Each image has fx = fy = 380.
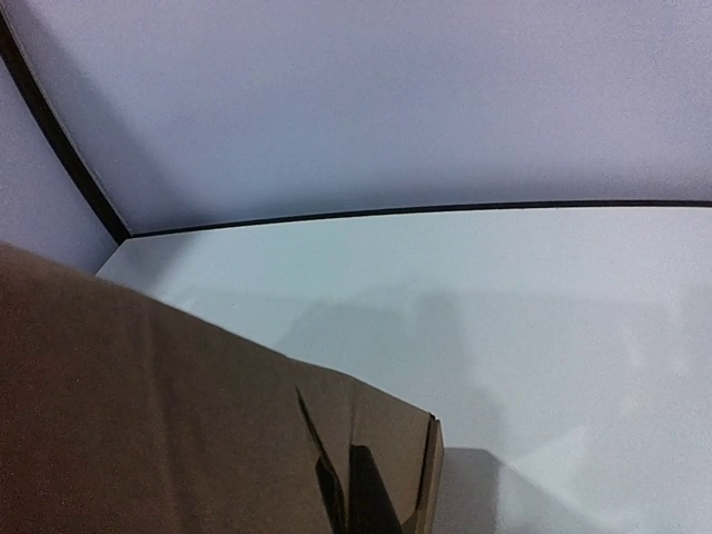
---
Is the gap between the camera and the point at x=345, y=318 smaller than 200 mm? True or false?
false
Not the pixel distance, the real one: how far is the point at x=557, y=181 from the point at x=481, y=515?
376 mm
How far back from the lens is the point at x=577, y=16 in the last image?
271 mm
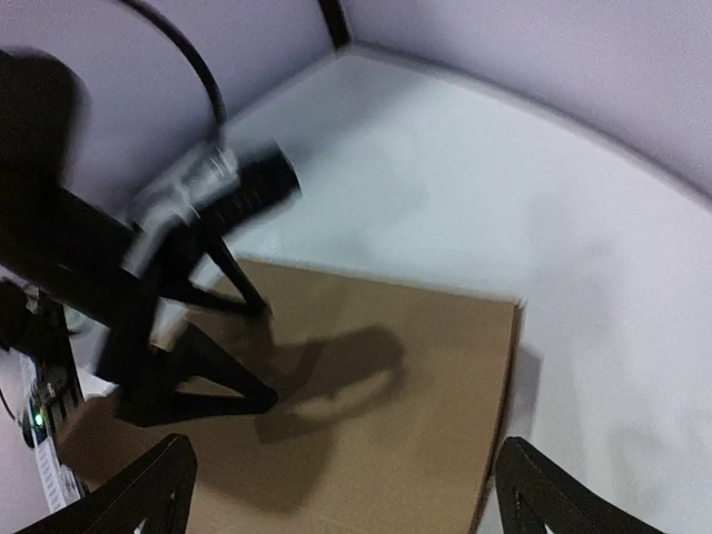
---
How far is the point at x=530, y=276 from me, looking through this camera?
327 mm
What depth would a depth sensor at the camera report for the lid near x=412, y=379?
218 mm
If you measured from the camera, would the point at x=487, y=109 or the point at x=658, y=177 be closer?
the point at x=658, y=177
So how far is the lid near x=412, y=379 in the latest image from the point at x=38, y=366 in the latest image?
552 mm
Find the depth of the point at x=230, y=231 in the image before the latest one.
586 mm
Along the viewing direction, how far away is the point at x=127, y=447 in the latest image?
190 mm
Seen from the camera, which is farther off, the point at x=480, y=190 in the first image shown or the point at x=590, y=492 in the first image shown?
the point at x=480, y=190 in the first image shown
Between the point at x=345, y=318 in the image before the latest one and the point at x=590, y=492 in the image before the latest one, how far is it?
267 mm
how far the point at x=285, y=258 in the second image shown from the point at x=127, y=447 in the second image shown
265 mm
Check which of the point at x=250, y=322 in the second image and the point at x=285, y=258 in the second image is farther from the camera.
the point at x=285, y=258 in the second image
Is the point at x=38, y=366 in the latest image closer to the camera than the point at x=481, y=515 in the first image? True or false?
false
